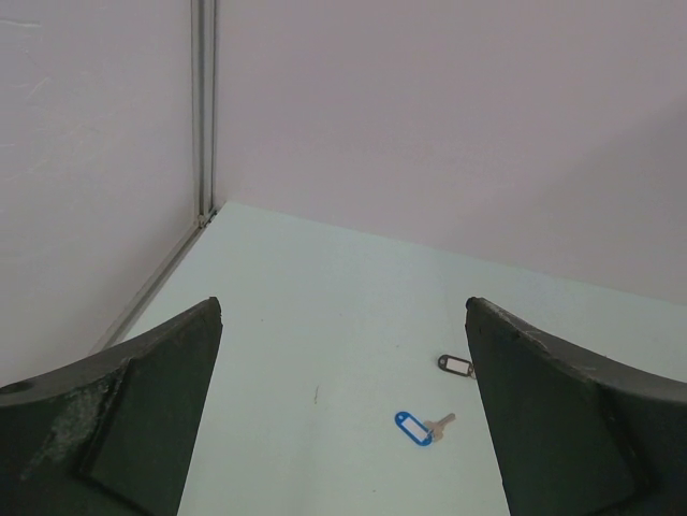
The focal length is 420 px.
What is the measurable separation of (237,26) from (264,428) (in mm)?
563

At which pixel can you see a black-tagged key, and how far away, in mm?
[455, 366], 564 mm

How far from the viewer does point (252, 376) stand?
497mm

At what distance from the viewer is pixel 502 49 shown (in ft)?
1.964

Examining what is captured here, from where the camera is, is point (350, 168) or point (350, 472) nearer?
point (350, 472)

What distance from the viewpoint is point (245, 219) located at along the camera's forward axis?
75.7cm

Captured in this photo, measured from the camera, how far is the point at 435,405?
20.31 inches

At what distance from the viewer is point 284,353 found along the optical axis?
0.535m

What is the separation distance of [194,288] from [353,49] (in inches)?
16.55

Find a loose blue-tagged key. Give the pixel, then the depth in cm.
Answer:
(417,427), 48.3 cm

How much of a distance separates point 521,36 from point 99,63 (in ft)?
1.765

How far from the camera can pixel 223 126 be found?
0.711 m

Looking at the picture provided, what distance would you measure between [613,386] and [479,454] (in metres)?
0.457

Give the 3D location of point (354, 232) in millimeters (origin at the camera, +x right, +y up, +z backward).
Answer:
(14, 54, -790)

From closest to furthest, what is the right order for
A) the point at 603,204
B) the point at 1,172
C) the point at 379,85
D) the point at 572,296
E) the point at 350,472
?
the point at 1,172, the point at 350,472, the point at 379,85, the point at 603,204, the point at 572,296

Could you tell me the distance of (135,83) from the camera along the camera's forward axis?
1.634 ft

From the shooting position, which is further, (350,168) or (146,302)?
(350,168)

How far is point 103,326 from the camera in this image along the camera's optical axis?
1.778 feet

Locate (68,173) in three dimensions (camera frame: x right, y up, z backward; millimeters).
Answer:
(-281, 88, -418)
